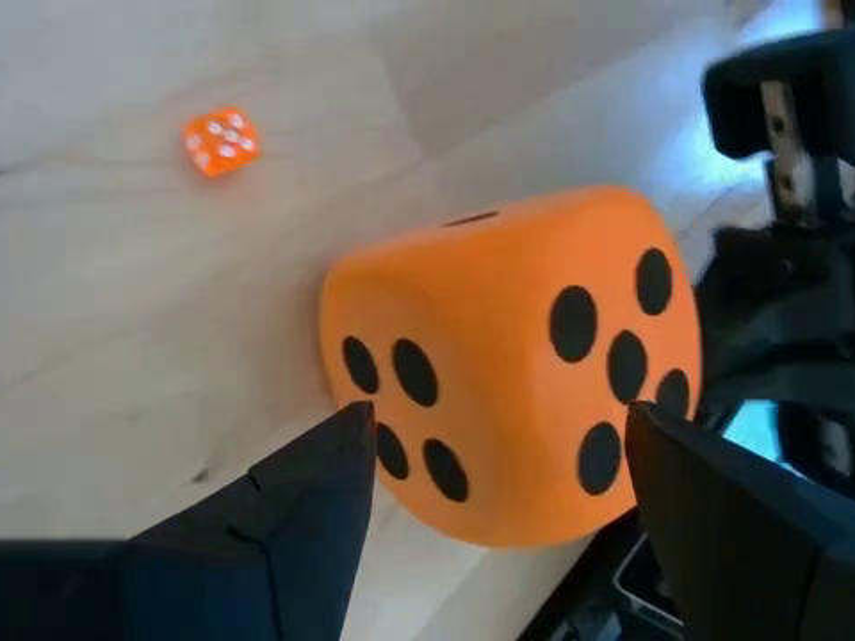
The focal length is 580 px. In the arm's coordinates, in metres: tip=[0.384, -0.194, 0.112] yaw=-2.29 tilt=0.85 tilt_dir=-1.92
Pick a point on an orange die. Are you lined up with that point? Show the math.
Orange die: pixel (219, 136)
Spot straight below the gripper: (259, 377)
Offset right in the image ≈ -0.010 m
Offset up in the image ≈ 0.068 m
Image right, in the arm's axes = (cos(yaw), sin(yaw)) = (cos(-2.29), sin(-2.29)) = (-0.659, -0.752)
Image up, in the arm's axes = (-sin(yaw), cos(yaw)) = (0.752, -0.659)
Move = offset right · image right + offset up · image up = -0.010 · (-0.659, -0.752) + 0.068 · (0.752, -0.659) = (0.058, -0.037) m
New position = tip + move = (0.384, -0.194) + (0.058, -0.037) = (0.442, -0.231) m
Distance to move = √(0.058² + (-0.037)²) = 0.069 m
Lined up (within 0.02 m)? 0.069 ≥ 0.02, so no
